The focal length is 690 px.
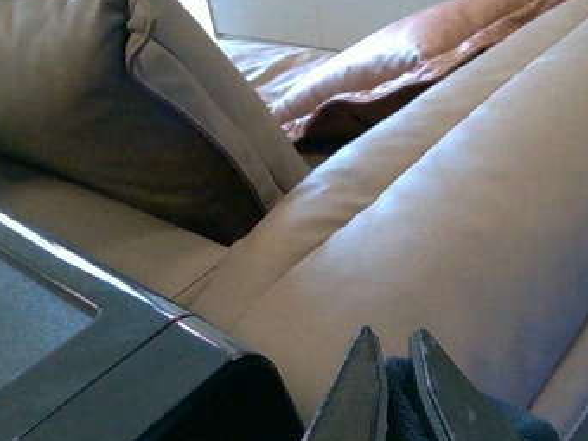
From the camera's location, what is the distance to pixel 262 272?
49.5cm

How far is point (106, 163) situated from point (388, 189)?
0.260 m

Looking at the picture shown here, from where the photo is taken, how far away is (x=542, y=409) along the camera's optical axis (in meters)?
0.424

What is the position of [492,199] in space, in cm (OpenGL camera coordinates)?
(14.1, 1.5, -48.7)

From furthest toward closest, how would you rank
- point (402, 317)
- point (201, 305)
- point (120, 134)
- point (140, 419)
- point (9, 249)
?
1. point (120, 134)
2. point (201, 305)
3. point (402, 317)
4. point (9, 249)
5. point (140, 419)

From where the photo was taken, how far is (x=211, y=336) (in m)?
0.233

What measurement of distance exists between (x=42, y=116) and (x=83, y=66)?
88 millimetres

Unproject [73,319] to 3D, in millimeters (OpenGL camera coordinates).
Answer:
(-81, -36, -256)

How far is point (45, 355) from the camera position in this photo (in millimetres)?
242

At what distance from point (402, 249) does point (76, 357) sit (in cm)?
26.5

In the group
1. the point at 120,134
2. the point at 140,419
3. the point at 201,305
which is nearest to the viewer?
the point at 140,419

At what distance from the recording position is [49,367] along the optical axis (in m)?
0.232

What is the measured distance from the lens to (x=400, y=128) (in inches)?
25.76

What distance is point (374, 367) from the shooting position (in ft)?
0.285

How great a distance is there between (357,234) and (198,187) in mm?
207

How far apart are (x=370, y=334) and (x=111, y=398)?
139mm

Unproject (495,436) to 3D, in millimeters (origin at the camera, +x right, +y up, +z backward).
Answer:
(22, -24, -75)

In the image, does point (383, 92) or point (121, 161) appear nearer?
point (121, 161)

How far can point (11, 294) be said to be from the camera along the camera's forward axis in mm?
278

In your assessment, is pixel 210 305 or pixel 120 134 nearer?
pixel 210 305

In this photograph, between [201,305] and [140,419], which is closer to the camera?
[140,419]

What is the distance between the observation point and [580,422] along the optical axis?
435 millimetres

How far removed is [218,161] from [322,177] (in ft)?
0.314
